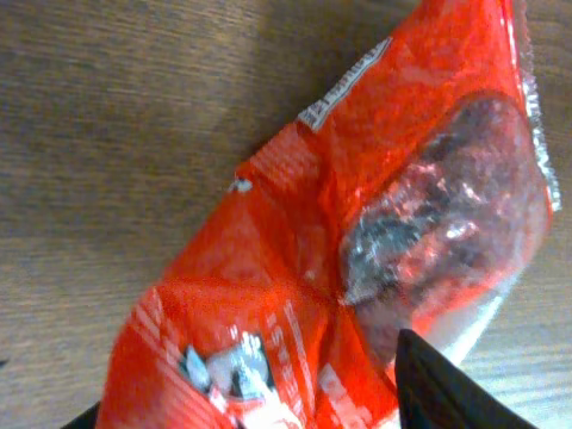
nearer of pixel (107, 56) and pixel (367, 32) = pixel (107, 56)
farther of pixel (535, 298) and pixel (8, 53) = pixel (535, 298)
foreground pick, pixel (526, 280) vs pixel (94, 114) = pixel (94, 114)
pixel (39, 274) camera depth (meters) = 0.107
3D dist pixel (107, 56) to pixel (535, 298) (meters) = 0.203
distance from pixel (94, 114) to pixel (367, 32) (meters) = 0.083
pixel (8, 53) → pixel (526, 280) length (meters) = 0.208
